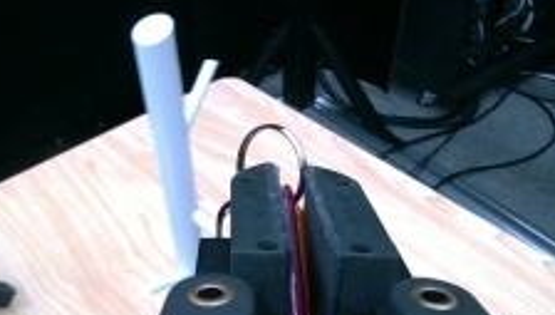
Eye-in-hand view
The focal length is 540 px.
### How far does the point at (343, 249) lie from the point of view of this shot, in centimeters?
That's 8.1 cm.

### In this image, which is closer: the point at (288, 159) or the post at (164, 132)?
It's the post at (164, 132).

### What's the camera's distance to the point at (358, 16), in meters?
Approximately 1.577 m.

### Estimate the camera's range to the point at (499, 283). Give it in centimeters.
I'd say 45.3 cm.

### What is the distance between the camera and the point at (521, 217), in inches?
About 56.5 in.

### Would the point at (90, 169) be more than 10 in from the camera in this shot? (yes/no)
Yes.

